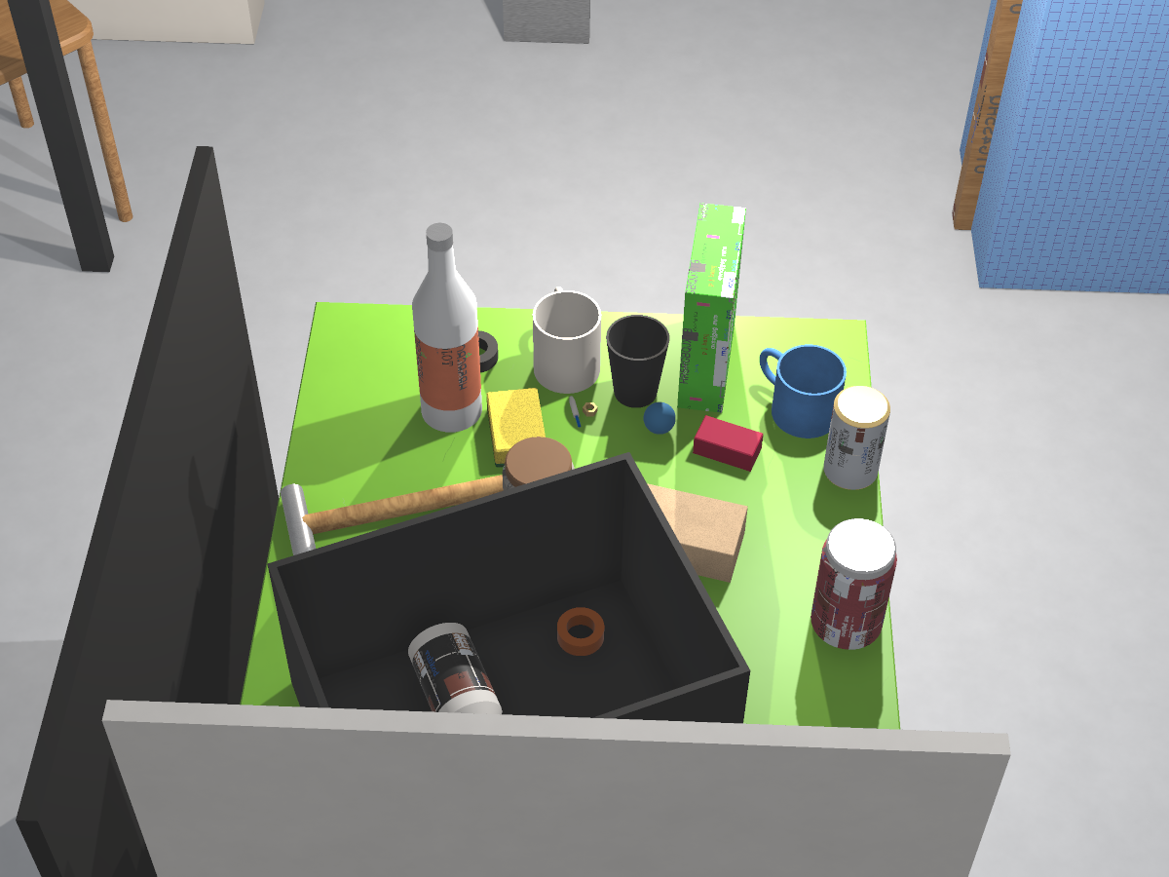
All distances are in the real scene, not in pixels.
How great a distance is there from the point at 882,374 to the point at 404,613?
161.4cm

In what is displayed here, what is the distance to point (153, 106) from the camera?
12.789 feet

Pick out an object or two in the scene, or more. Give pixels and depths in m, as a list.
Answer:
- mug [804,388]: 2.328 m
- box [710,307]: 2.168 m

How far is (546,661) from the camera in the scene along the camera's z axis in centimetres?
205.9

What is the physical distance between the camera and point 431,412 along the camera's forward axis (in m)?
2.265

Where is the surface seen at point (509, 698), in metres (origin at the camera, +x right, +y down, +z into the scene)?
(-0.082, 0.285, 2.027)

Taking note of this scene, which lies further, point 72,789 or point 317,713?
point 72,789

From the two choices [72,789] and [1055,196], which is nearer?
[72,789]

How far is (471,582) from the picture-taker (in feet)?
6.633

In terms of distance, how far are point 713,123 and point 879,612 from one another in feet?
6.676

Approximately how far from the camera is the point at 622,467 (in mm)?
1976

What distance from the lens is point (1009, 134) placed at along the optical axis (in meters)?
3.321

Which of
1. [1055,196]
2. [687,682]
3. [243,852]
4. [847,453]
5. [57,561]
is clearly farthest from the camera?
[1055,196]

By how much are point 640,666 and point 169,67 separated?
7.866 feet

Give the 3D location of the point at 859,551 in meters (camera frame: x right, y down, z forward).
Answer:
(0.296, 0.121, 1.983)

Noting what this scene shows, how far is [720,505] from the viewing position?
2.142 metres

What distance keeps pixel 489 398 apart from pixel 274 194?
1.595 metres

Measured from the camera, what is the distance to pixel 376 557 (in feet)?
6.313
